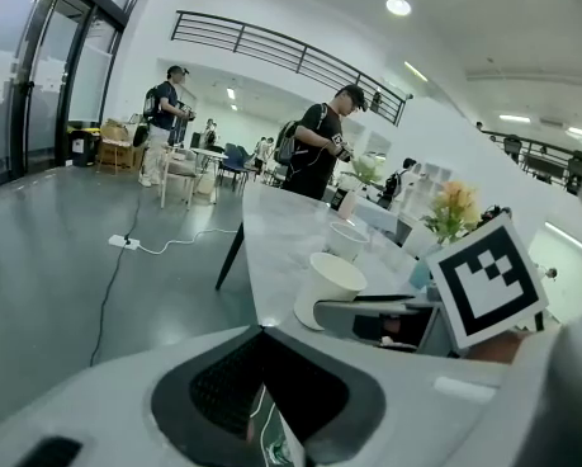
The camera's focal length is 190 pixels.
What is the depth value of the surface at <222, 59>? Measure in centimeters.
approximately 303.9 cm

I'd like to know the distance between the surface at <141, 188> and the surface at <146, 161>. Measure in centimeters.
approximately 38.7 cm

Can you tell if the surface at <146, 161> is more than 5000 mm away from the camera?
nope

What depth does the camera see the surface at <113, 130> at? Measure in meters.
approximately 1.973 m

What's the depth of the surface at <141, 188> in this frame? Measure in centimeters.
approximately 203.2 cm

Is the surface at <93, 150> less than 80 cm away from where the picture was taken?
nope

